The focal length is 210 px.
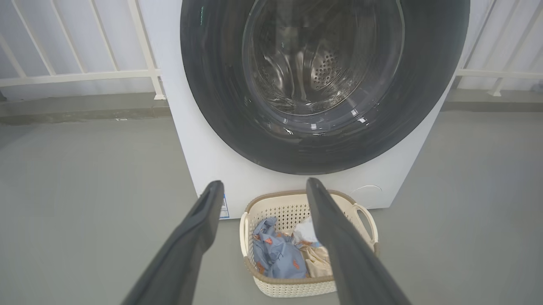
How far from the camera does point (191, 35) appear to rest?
1.031ft

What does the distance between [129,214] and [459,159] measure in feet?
4.217

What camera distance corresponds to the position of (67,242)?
1.873 ft

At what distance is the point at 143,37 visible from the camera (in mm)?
1001

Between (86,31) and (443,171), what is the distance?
5.649ft

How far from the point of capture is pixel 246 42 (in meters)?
0.365

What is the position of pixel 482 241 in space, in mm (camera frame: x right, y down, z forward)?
(610, 271, 571)

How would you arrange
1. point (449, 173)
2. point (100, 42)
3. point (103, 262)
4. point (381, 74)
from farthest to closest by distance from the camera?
point (100, 42), point (449, 173), point (103, 262), point (381, 74)

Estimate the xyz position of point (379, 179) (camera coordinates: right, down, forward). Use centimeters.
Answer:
(30.2, 9.0, 57.7)

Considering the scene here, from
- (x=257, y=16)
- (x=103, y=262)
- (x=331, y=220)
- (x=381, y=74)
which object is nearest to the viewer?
(x=331, y=220)

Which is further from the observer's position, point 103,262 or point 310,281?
point 103,262

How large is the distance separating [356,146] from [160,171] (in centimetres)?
71.5

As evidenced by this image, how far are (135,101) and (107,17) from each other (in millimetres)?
420

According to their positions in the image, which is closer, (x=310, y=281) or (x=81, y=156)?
(x=310, y=281)

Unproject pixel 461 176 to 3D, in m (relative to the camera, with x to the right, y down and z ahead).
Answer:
(0.748, 0.112, 0.794)

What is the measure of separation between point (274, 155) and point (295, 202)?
18.5 cm

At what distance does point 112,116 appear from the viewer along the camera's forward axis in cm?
113.0

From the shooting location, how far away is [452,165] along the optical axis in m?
0.845

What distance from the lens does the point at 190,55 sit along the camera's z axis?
0.332 m

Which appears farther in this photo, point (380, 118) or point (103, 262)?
point (103, 262)

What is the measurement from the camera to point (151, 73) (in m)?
1.129

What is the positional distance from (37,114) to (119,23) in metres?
0.672

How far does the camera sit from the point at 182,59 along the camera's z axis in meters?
0.359
